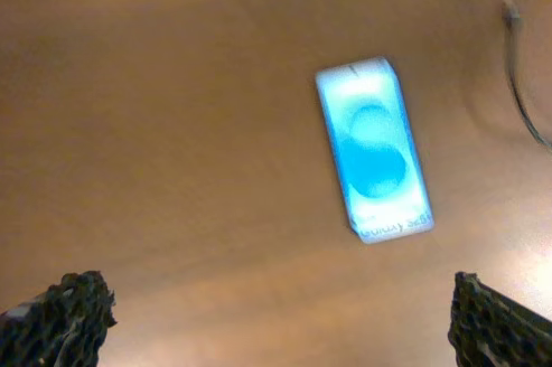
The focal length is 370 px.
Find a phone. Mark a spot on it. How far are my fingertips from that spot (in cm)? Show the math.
Where the fingertips would meet: at (283, 295), depth: about 9.5 cm
Phone: at (359, 91), depth: about 34.9 cm
Forward = object depth - fingertip depth = 34.9 - 9.5 = 25.4 cm
Right of the fingertips: about 7.1 cm
Down from the fingertips: about -10.6 cm
Total distance = sqrt(forward^2 + right^2 + down^2) = sqrt(25.4^2 + 7.1^2 + (-10.6)^2) = 28.4 cm
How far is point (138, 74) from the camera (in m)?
0.355
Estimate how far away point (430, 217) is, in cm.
35.0
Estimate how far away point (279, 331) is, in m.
0.347
